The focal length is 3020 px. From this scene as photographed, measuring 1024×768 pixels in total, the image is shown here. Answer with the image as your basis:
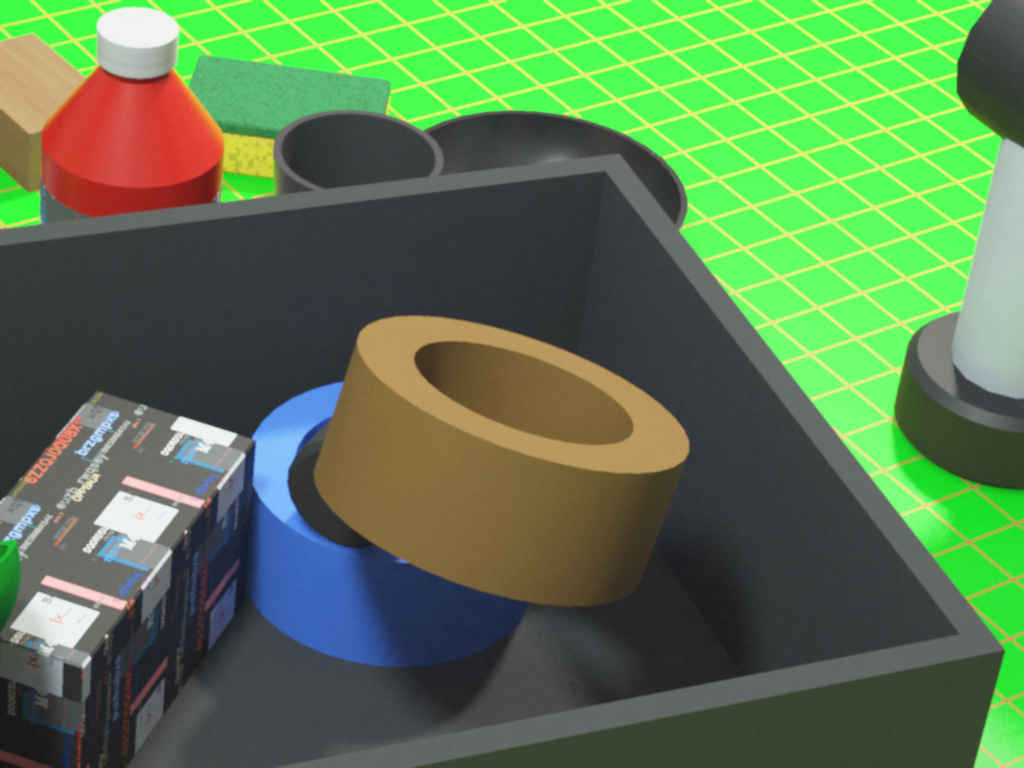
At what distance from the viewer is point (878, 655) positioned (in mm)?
933

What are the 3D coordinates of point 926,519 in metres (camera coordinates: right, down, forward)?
(0.164, 0.054, 1.193)

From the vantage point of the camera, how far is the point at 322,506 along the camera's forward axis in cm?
104.9

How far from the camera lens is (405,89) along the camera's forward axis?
4.663 ft

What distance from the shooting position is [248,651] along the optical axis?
3.544ft

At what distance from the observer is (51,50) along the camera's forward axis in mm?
1356

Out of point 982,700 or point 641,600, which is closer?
point 982,700

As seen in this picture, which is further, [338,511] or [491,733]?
[338,511]

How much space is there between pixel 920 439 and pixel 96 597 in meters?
0.39

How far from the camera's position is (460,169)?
1332 millimetres

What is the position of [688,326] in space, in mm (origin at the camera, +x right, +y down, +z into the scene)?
(64, -21, 1100)

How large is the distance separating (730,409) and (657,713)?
0.660 ft

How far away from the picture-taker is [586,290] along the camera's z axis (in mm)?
1181

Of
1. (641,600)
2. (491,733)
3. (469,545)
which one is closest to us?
(491,733)

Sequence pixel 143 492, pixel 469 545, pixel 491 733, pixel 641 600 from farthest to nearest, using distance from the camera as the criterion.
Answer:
pixel 641 600 → pixel 143 492 → pixel 469 545 → pixel 491 733

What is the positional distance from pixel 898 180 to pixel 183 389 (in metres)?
0.42

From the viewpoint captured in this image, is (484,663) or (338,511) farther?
(484,663)

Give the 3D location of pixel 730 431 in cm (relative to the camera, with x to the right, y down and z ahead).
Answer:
(7.8, 1.7, 108.0)

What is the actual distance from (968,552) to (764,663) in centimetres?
13.6

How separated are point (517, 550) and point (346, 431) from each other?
7.0cm

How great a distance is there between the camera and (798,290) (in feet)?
4.32

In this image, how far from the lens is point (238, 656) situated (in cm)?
107.7

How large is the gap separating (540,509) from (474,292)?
0.759ft
